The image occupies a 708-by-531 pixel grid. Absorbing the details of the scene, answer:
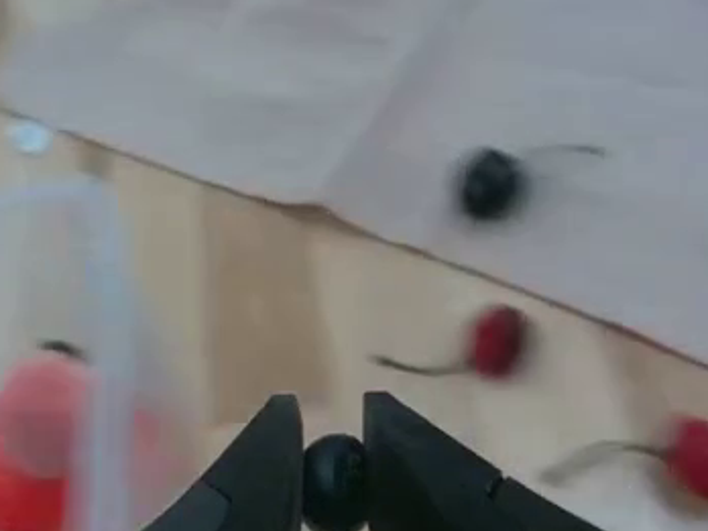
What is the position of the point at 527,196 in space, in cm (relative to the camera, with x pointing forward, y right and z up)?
(26.3, 6.5, 2.6)

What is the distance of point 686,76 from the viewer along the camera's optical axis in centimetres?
28.4

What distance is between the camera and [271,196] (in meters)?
0.283

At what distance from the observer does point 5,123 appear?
343 mm

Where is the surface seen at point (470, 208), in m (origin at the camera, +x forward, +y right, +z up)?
(0.255, 0.042, 0.021)

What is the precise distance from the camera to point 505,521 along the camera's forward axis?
0.065 meters

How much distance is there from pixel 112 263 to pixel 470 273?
132mm

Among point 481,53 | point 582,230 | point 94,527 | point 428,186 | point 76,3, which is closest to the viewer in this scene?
point 94,527

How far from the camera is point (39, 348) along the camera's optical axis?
258 millimetres

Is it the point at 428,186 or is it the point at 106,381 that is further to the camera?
the point at 428,186

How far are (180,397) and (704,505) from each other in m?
0.170

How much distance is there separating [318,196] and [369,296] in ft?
0.172

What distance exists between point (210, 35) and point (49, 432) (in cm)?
24.6

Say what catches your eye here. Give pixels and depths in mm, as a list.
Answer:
- dark cherry (330, 483): 94 mm

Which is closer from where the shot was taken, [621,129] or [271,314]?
[271,314]

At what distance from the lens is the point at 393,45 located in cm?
32.0

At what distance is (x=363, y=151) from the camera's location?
11.32 inches

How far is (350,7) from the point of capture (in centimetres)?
34.1
